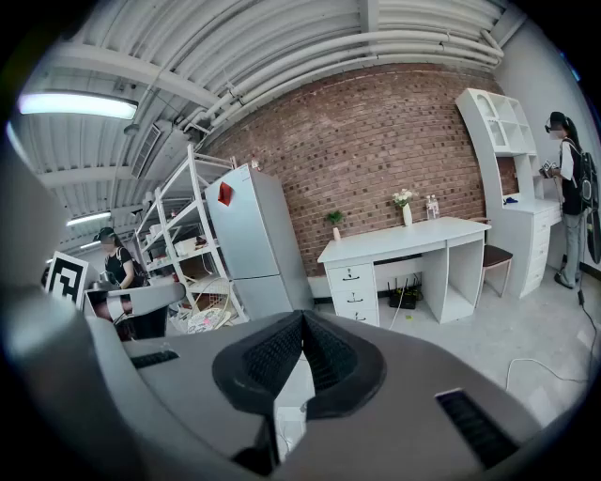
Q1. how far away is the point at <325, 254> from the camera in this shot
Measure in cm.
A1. around 104.2 cm

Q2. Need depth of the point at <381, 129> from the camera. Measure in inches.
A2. around 41.4 in

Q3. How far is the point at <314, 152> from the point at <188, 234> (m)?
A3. around 2.490 m

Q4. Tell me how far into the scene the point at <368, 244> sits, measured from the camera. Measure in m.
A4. around 0.979 m

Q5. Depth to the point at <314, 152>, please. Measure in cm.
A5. around 130.3 cm

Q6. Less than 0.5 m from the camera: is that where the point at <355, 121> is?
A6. no

